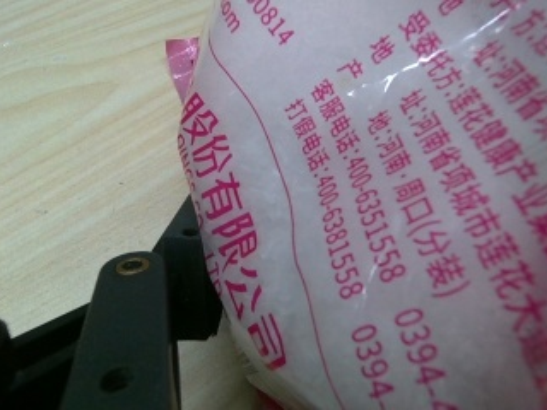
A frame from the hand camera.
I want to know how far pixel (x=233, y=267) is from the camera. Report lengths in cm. 7.3 cm
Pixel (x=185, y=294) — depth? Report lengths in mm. 80 mm
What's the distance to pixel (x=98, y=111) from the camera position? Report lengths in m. 0.138 m
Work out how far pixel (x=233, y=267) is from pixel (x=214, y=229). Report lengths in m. 0.009 m
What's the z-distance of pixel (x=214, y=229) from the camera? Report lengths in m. 0.077 m
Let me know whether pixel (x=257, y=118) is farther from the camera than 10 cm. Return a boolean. False
